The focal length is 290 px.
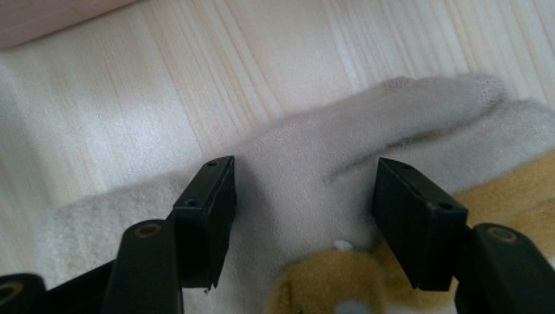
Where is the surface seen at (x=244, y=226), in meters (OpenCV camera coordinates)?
(-0.012, 0.026, 0.104)

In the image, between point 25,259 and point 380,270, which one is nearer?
point 380,270

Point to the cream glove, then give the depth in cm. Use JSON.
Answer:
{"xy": [288, 157], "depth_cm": 10.2}

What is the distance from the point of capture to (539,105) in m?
0.106

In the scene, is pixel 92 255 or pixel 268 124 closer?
pixel 92 255

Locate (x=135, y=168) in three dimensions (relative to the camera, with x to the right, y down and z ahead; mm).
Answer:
(-63, 5, 127)

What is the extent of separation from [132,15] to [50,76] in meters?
0.046

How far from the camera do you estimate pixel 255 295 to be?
102mm

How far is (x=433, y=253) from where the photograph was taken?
69 millimetres

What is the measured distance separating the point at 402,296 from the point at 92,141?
14.2 cm

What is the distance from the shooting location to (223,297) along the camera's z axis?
0.105 meters

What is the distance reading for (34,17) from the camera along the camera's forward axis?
0.107m

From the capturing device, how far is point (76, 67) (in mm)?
126

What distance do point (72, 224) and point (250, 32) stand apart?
0.106 meters

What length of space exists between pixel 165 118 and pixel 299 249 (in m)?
0.081

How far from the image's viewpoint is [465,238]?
68 mm

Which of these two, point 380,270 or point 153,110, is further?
point 153,110

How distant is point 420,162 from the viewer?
10.1 centimetres
